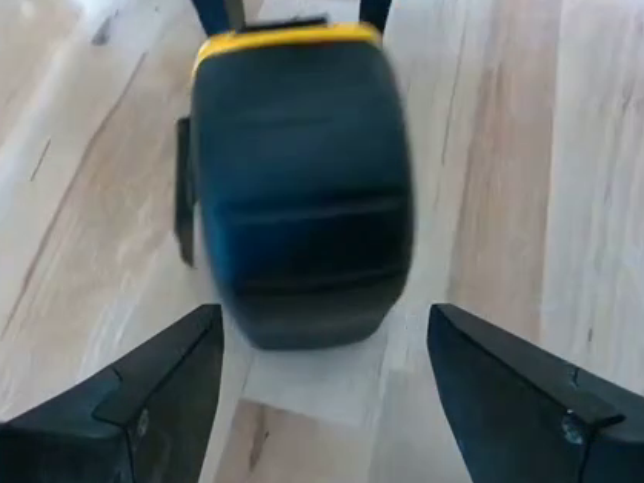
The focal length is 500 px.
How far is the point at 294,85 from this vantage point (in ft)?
0.356

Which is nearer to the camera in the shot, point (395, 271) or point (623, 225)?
point (395, 271)

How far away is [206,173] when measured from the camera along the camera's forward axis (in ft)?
0.344

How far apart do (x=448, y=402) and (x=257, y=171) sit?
60 millimetres

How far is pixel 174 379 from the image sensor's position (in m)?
0.071

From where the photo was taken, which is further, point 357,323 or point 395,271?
point 357,323

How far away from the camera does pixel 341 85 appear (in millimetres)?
109

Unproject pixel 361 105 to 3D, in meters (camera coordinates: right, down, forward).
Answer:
(0.008, -0.029, 0.108)

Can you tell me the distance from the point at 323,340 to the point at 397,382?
0.095 feet

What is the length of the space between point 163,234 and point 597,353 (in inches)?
5.90

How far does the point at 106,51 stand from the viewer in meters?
0.223

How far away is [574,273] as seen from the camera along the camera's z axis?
17.0cm

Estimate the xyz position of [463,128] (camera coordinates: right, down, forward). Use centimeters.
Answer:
(5.5, -4.4, 19.7)

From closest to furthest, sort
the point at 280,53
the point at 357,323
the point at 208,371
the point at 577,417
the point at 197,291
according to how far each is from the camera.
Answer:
the point at 577,417 < the point at 208,371 < the point at 280,53 < the point at 357,323 < the point at 197,291

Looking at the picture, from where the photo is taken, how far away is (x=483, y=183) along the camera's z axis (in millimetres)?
186

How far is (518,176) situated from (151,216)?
0.137 metres

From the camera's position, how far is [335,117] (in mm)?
106

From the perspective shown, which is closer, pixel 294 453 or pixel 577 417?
pixel 577 417

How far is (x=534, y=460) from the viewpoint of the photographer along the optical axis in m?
0.072

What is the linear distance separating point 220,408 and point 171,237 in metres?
0.065

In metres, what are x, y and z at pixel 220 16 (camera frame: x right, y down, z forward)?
(-0.036, -0.081, 0.175)

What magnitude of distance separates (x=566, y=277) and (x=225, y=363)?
11.6cm

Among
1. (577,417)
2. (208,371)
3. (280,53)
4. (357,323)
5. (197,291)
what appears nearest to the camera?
(577,417)
